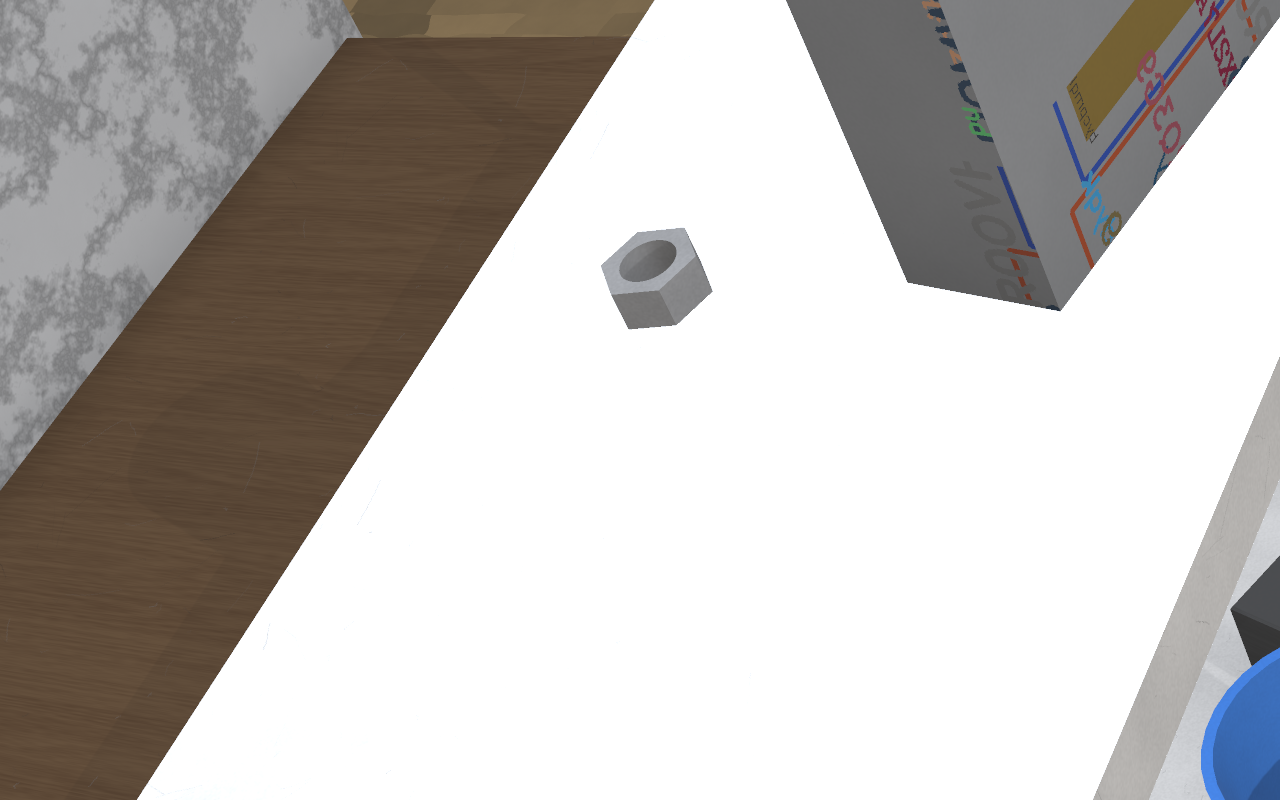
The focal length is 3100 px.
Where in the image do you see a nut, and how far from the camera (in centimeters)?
(656, 278), 63.7 centimeters

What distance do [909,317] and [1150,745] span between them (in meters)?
0.121

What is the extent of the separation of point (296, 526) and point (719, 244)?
37.99 inches

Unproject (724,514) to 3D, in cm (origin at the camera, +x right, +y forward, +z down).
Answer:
(1.6, 59.1, 2.2)

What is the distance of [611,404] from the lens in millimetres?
629

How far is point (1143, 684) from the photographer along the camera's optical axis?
52.1 cm

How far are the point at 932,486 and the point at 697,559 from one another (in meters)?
0.047

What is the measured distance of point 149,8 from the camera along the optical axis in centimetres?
179.2

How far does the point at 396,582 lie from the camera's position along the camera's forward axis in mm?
614

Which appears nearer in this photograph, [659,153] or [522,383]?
[522,383]

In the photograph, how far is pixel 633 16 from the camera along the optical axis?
11.606 feet

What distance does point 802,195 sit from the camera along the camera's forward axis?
0.656 meters

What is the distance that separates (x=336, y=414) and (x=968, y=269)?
107.3 centimetres

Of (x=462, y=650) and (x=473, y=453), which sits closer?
(x=462, y=650)

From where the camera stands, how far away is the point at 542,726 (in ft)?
1.863

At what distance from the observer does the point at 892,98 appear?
0.579 m

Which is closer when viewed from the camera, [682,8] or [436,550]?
[436,550]

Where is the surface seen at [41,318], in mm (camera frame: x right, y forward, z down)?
(-335, 1737, -46)
